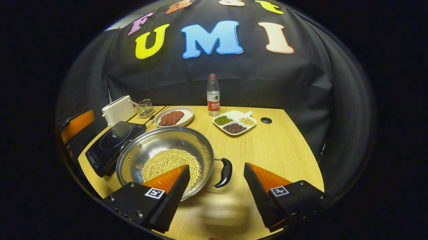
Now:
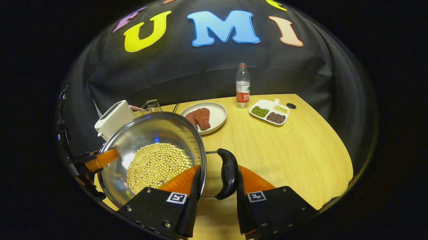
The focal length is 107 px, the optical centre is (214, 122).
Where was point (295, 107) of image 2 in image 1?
[270, 122]
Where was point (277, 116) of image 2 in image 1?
[237, 127]
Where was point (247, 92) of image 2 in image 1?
[215, 101]
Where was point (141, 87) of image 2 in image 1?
[144, 88]
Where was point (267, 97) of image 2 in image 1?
[243, 109]
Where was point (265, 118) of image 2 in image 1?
[222, 126]
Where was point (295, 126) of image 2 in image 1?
[253, 140]
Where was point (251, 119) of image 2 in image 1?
[211, 126]
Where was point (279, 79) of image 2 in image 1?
[262, 92]
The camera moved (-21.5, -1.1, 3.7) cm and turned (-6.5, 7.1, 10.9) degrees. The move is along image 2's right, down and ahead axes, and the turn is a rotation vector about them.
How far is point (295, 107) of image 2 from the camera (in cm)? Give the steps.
Match in image 1: (270, 122)
Lens distortion: too large to triangulate
Depth by eye ≈ 41.8 cm
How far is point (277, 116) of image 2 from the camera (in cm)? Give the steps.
Match in image 1: (237, 127)
Lens distortion: too large to triangulate
Depth by eye ≈ 37.6 cm
